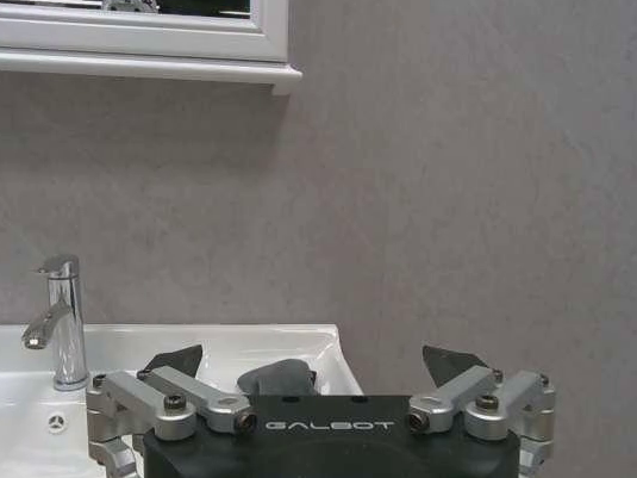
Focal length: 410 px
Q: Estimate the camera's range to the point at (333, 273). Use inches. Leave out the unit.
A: 26.9
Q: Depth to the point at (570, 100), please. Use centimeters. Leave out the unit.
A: 69.7
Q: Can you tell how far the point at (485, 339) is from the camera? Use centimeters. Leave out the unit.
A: 75.2
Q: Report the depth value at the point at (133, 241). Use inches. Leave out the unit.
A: 24.2
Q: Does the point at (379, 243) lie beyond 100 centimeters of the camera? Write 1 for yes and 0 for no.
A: 0
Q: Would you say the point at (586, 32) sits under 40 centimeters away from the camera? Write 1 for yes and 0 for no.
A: 0
